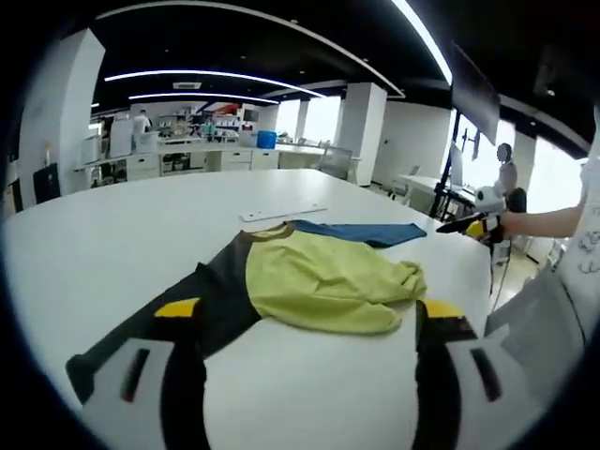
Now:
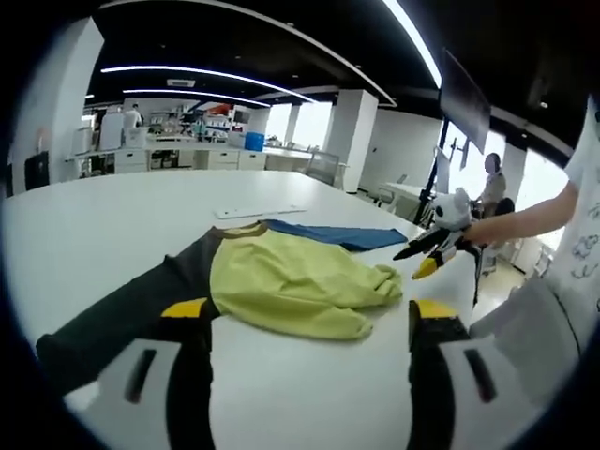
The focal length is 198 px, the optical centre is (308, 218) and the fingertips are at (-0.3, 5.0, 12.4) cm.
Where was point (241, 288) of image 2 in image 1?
[278, 290]
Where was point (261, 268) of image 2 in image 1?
[294, 270]
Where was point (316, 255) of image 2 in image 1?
[343, 254]
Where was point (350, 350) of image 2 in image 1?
[382, 342]
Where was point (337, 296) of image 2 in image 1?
[368, 293]
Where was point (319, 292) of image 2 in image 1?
[351, 290]
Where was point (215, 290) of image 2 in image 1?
[253, 294]
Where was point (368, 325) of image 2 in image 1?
[397, 318]
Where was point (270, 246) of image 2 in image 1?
[299, 247]
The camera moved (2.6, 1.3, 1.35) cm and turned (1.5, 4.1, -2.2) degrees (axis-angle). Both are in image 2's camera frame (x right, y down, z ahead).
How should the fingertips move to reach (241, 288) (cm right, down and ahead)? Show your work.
In image 1: (278, 290)
Lens distortion: too large to triangulate
Depth ≈ 24.6 cm
Right of the camera ≈ -9.1 cm
Down from the camera ≈ 9.4 cm
From the fingertips = (right, down, depth) - fingertips = (-9.1, 9.4, 24.6) - (-0.3, 5.0, 12.4) = (-8.8, 4.4, 12.2) cm
If I closed now, would that point be between the fingertips? no
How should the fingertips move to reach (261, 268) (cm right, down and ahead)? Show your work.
In image 1: (294, 270)
Lens distortion: too large to triangulate
Depth ≈ 29.9 cm
Right of the camera ≈ -7.4 cm
Down from the camera ≈ 7.9 cm
From the fingertips = (right, down, depth) - fingertips = (-7.4, 7.9, 29.9) - (-0.3, 5.0, 12.4) = (-7.1, 2.9, 17.5) cm
If I closed now, would that point be between the fingertips? no
